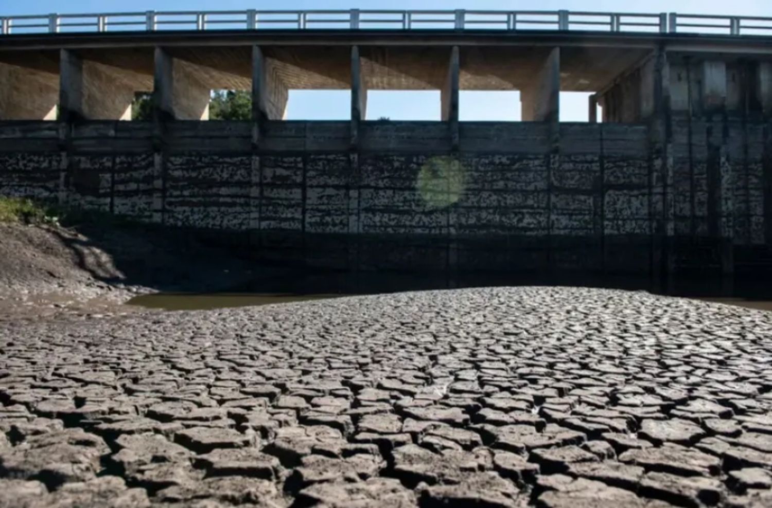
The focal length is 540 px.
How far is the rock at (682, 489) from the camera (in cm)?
200.6
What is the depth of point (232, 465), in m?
2.270
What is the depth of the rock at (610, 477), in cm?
216.4
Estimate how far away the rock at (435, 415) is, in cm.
297.9
